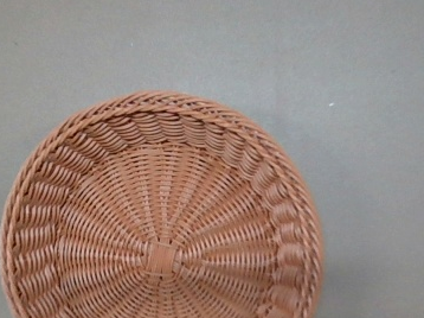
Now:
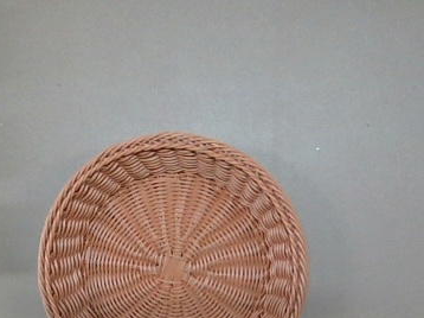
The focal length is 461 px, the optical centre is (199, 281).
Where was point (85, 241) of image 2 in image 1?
[57, 230]
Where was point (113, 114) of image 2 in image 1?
[81, 75]
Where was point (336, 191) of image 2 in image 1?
[356, 156]
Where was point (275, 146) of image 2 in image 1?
[278, 104]
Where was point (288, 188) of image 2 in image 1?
[296, 154]
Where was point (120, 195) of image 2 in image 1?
[94, 173]
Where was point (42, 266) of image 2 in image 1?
[4, 262]
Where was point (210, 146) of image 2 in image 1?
[196, 106]
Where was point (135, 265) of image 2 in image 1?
[116, 256]
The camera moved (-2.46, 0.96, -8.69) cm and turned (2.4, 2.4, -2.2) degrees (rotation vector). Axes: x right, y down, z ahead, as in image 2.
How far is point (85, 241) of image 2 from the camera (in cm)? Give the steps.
In image 1: (57, 230)
Lens distortion: small
Without the rotation = (57, 230) rotated by (-2.4, -2.4, 2.2) degrees = (38, 243)
Disparity in x = 38 - 85 = -47 px
Pixels from centre = 38 - 199 = -161 px
Depth = (focal length * move right - pixels from centre * move ahead) / disparity = (461 * (-2.46) - (-161) * (-8.69)) / (-47) = (-1134.06 - 1399.09) / (-47) = -2533.15 / (-47) = 53.9 cm
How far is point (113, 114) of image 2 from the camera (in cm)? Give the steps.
In image 1: (81, 75)
Lens distortion: small
Without the rotation = (81, 75) rotated by (-2.4, -2.4, 2.2) degrees = (70, 91)
Disparity in x = 70 - 113 = -43 px
Pixels from centre = 70 - 199 = -129 px
Depth = (focal length * move right - pixels from centre * move ahead) / disparity = (461 * (-2.46) - (-129) * (-8.69)) / (-43) = (-1134.06 - 1121.01) / (-43) = -2255.07 / (-43) = 52.4 cm
